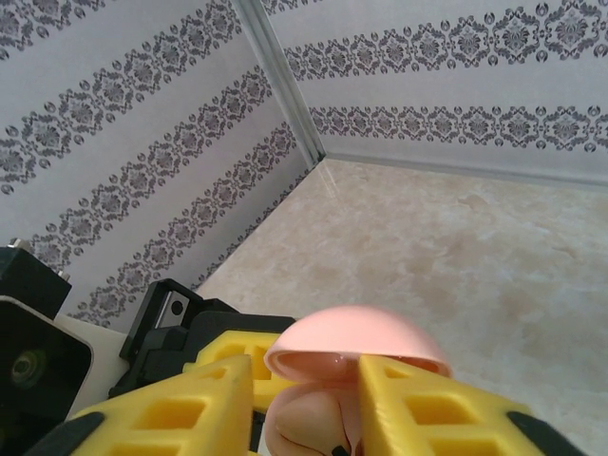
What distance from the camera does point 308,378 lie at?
0.339ft

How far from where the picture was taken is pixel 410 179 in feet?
2.23

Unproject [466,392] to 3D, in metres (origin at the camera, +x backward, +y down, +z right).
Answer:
(-0.071, 0.031, 0.031)

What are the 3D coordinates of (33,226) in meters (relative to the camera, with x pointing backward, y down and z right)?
(-0.557, -0.008, -0.407)

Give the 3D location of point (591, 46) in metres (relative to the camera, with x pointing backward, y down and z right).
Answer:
(-0.428, -0.215, 0.332)

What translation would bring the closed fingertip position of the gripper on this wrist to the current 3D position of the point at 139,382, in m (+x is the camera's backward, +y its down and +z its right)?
(-0.035, 0.017, -0.058)

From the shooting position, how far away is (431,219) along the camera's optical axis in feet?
1.93

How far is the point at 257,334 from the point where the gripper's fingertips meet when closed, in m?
0.03

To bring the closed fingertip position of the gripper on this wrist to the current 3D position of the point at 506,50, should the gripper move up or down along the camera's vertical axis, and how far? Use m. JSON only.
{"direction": "up", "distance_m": 0.275}

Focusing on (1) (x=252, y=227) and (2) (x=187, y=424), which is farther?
(1) (x=252, y=227)

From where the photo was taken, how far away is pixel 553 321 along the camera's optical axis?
0.41 meters

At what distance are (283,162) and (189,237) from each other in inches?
10.94

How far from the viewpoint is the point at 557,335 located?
395 millimetres

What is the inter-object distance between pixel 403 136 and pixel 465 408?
694 mm

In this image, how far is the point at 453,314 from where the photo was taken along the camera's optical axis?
46.1cm

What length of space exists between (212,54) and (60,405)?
69.6 centimetres

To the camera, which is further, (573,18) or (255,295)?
(255,295)

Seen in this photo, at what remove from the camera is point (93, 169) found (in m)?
0.60

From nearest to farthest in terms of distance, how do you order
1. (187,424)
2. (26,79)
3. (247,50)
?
(187,424)
(26,79)
(247,50)

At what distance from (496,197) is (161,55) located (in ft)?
1.94

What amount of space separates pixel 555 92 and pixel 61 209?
73.0 cm

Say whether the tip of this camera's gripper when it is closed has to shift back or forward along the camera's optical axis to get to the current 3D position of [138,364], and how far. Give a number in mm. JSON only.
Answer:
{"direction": "forward", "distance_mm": 40}

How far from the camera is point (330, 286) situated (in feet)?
1.88

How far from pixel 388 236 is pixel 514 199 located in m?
0.19

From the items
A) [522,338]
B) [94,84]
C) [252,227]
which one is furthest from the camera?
[252,227]

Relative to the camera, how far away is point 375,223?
63.2cm
